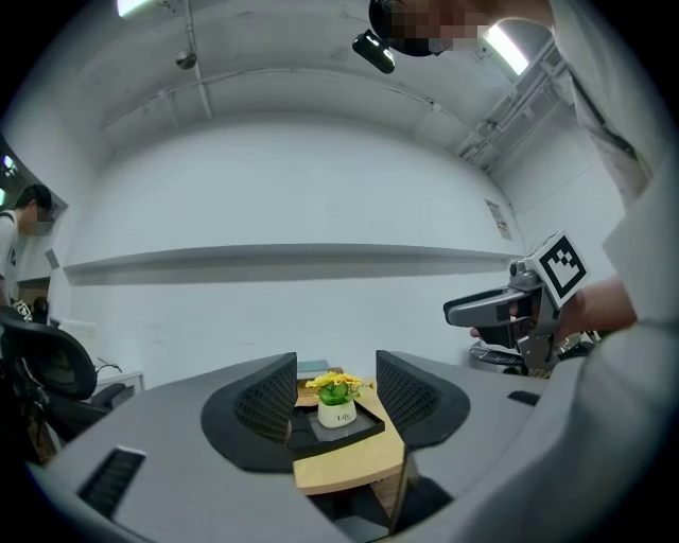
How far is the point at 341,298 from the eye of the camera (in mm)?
943

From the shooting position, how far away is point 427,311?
1.052 meters

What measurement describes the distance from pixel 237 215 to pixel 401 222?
40.35 inches

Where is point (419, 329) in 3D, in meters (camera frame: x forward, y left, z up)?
(0.998, -0.536, -0.393)

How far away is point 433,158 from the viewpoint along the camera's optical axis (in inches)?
58.60

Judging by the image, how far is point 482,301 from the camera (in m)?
0.147

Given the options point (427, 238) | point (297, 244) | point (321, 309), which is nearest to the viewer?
point (297, 244)

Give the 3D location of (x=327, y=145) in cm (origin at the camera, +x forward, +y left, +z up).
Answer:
(112.2, 11.8, 105.6)

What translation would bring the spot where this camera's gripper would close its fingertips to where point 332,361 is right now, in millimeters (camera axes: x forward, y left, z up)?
(714, 58, -445)

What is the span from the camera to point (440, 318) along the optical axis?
3.480 ft

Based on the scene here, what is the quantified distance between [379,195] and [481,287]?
1.326 m

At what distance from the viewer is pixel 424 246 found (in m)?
1.008

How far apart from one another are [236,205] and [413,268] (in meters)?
1.256

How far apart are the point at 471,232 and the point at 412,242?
79.1cm

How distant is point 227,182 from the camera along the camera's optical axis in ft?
2.722

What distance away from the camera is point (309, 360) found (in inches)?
31.46

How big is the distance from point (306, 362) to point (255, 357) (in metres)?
0.280

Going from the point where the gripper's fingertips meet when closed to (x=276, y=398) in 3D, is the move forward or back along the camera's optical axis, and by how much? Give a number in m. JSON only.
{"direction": "back", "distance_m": 0.045}

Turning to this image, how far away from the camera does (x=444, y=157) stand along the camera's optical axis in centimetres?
159.8

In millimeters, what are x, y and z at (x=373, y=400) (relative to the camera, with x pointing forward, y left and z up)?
(560, -137, -542)

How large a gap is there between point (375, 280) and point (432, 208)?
79.3 centimetres

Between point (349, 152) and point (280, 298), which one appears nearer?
point (280, 298)

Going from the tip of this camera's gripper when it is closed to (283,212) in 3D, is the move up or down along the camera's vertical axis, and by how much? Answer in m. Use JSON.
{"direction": "up", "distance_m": 0.393}

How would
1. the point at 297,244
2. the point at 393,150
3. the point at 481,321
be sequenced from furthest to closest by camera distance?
the point at 393,150
the point at 297,244
the point at 481,321

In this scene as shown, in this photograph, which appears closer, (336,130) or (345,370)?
(345,370)

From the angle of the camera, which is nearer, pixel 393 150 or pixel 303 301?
pixel 303 301

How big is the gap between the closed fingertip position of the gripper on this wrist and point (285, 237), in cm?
79.4
